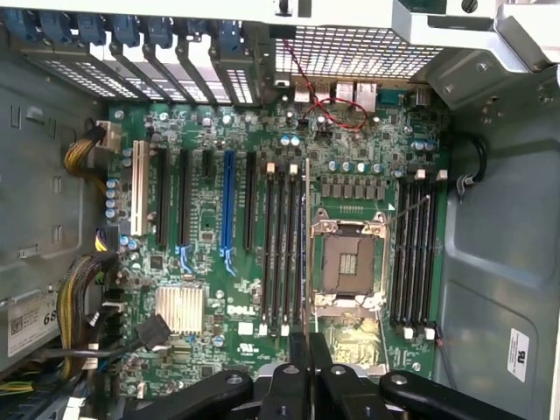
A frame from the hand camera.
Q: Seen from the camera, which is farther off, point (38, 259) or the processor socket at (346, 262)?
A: The processor socket at (346, 262).
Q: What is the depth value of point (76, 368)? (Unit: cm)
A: 26.3 cm.
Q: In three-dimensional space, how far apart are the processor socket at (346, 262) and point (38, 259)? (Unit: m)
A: 0.253 m.
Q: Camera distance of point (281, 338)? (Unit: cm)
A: 33.4 cm.
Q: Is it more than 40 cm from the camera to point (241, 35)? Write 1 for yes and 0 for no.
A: 0
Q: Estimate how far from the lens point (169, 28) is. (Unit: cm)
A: 20.0 cm.
